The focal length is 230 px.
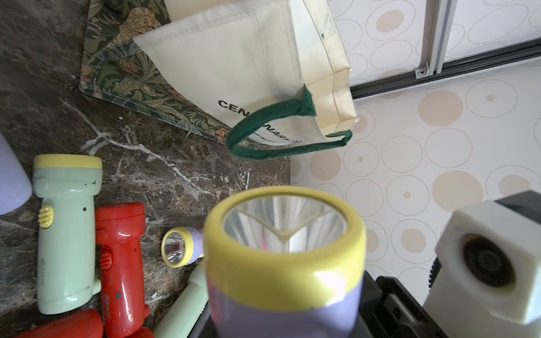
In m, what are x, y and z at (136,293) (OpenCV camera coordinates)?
(-0.135, 0.117, 0.242)

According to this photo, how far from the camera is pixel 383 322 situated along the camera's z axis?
0.15 metres

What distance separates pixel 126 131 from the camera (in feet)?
0.94

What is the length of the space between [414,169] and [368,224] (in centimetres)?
19.2

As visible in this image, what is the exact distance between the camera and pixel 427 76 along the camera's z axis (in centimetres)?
64.0

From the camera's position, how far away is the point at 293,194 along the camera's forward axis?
0.08m

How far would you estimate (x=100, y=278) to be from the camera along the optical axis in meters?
0.23

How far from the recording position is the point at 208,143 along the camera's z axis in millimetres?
409

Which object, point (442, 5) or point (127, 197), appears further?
point (442, 5)

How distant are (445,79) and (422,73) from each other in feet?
0.23

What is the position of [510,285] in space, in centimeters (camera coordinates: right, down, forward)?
(9.3, 4.2, 8.6)

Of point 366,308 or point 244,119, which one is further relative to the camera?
point 244,119

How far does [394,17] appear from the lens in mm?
514

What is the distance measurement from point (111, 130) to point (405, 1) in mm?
588

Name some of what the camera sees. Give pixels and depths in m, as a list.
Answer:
- green handle (281, 108): 0.207 m

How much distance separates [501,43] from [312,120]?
0.70 m

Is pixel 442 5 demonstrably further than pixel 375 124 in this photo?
No

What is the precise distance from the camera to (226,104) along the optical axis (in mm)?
237
